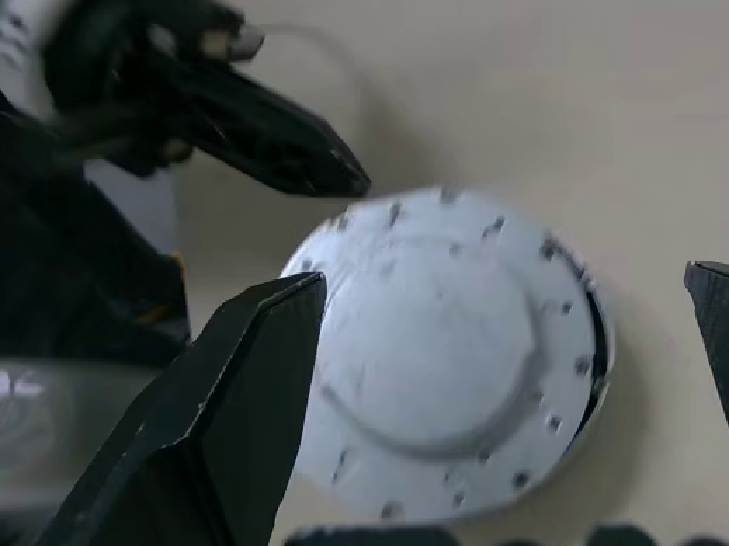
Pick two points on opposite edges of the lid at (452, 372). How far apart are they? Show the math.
Real size: about 8.9 cm
Endpoints: (439, 186), (463, 517)
Apparent size = sqrt((463 - 439)^2 + (517 - 186)^2) = 332 px
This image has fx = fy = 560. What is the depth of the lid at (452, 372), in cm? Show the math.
Depth = focal length * real size / apparent size = 560 * 8.9 / 332 = 15.0 cm
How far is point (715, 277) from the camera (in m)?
0.091
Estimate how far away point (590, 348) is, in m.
0.143
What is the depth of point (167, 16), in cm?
17.7
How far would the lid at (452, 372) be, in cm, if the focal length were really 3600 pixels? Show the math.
Depth = focal length * real size / apparent size = 3600 * 8.9 / 332 = 96.5 cm
